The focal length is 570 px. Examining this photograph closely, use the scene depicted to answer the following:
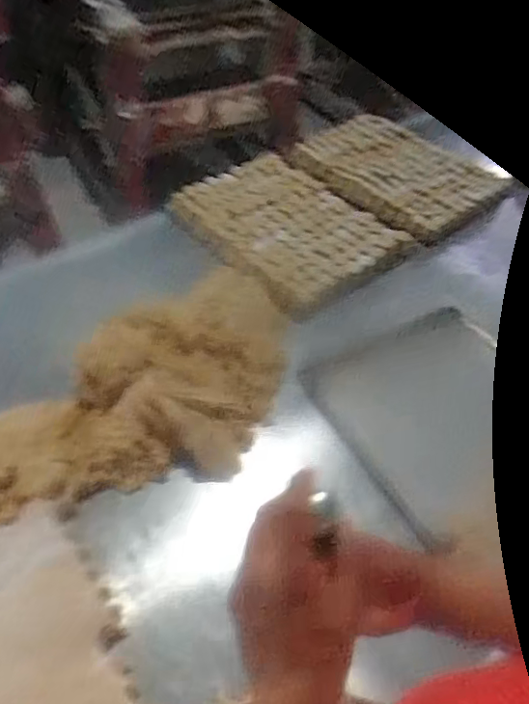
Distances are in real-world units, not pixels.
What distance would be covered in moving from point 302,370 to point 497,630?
1.631 feet

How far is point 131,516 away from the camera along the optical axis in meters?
0.767

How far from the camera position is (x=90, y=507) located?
757 millimetres

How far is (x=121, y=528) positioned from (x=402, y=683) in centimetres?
41.0

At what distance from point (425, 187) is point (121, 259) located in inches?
28.21

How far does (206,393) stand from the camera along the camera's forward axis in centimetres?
84.3

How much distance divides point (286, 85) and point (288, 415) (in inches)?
84.71

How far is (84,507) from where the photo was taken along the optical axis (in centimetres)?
75.5

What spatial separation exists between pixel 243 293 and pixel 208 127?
6.305 ft

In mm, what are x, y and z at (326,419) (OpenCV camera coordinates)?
(99, 107, 901)

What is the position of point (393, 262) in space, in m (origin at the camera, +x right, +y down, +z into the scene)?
(0.260, -0.180, 1.140)

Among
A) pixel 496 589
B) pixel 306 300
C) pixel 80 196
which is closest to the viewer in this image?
pixel 496 589

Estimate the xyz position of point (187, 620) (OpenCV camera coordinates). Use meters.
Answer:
(-0.094, 0.328, 0.689)

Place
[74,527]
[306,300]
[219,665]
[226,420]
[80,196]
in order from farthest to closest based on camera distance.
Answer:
[80,196] > [306,300] > [226,420] > [74,527] > [219,665]

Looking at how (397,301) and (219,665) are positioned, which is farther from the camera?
(397,301)

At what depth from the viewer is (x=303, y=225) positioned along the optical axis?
119.6cm

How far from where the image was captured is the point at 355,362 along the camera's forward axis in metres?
0.970

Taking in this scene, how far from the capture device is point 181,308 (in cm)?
90.4

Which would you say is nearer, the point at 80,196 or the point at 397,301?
the point at 397,301

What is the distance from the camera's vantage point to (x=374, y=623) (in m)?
0.522

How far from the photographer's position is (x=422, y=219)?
1236 mm

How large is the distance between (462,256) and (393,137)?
18.37 inches

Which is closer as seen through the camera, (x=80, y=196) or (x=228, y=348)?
(x=228, y=348)
